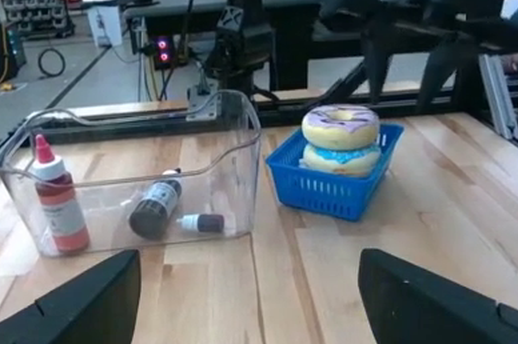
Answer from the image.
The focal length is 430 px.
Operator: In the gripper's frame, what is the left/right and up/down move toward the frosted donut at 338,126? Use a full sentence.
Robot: The alignment correction needed for the frosted donut at 338,126 in gripper coordinates is 4.6 in to the right and 1.4 in down.
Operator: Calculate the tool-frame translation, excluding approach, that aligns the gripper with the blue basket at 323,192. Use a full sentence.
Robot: In gripper coordinates, pointing the fingers straight at the blue basket at 323,192 calls for a shift of 4.0 in to the right and 3.9 in down.
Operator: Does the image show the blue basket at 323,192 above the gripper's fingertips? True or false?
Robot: True.
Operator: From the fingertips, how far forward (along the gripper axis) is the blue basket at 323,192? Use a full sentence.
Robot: The axial distance from the jaws to the blue basket at 323,192 is 12.7 in.
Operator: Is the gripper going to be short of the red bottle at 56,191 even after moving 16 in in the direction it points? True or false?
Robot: False.
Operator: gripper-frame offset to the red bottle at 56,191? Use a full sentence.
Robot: The hand-frame displacement from the fingertips to the red bottle at 56,191 is 6.2 in to the left, 3.3 in down and 11.0 in forward.
